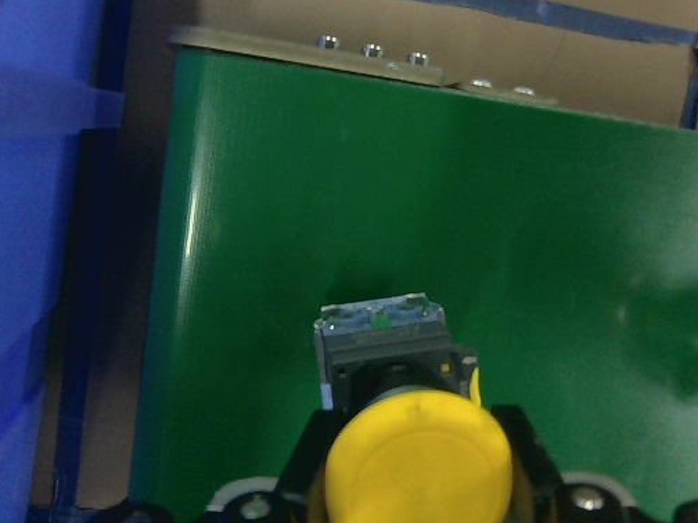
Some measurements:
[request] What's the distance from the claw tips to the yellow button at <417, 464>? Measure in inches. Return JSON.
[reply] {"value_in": 1.6}
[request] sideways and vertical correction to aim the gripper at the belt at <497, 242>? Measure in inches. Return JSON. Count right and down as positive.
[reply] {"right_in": 1.2, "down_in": -1.7}
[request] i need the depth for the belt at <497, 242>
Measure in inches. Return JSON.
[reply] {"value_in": 8.0}
